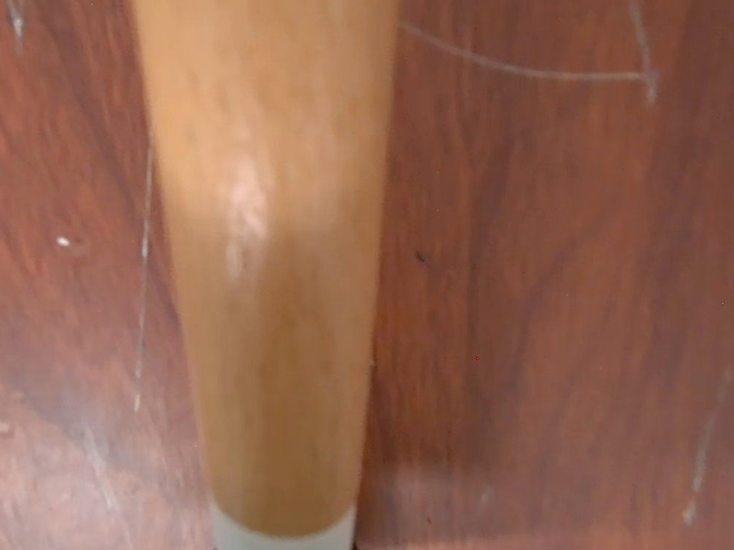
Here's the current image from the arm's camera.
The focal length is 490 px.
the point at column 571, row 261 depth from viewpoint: 89 mm.
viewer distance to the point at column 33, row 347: 80 mm.
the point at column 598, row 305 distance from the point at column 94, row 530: 102 mm.
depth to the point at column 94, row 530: 90 mm.
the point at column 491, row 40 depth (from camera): 79 mm.
